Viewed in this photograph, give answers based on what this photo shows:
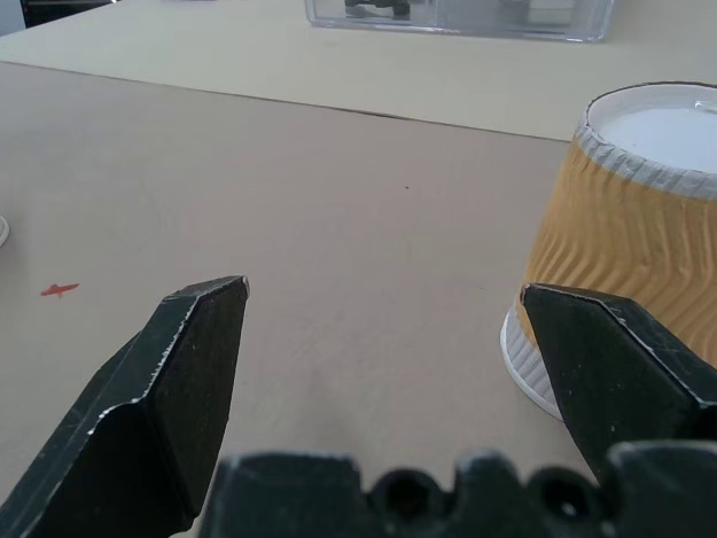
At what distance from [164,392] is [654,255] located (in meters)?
0.117

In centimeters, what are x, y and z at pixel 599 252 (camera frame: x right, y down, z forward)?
(6.6, -0.4, 12.5)

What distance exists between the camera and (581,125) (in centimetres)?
12.7

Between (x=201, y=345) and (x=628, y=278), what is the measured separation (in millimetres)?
109

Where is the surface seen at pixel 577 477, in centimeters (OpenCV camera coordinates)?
(2.5, 2.4, 5.1)

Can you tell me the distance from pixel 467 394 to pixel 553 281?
5.3 cm

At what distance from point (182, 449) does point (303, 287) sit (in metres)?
0.150

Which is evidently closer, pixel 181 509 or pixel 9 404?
pixel 181 509

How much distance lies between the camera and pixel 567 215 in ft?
0.433

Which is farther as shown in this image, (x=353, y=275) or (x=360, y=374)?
(x=353, y=275)

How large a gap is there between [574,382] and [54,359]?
198 mm

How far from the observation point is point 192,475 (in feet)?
0.217

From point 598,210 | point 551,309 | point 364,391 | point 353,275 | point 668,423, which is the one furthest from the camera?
point 353,275

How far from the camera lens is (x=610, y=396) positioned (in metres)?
0.074

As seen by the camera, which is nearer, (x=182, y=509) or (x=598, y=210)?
(x=182, y=509)

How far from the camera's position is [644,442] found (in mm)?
67

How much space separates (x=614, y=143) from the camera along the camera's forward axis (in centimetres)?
11.9

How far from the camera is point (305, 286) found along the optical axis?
0.699 feet

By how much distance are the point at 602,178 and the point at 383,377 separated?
101 millimetres

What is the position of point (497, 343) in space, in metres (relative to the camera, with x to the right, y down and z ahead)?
(0.056, 0.030, 0.182)

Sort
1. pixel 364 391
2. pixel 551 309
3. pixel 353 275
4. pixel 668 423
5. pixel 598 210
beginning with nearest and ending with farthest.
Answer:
pixel 668 423, pixel 551 309, pixel 598 210, pixel 364 391, pixel 353 275

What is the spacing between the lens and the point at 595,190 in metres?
0.120

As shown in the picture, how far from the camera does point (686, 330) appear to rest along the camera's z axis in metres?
0.121
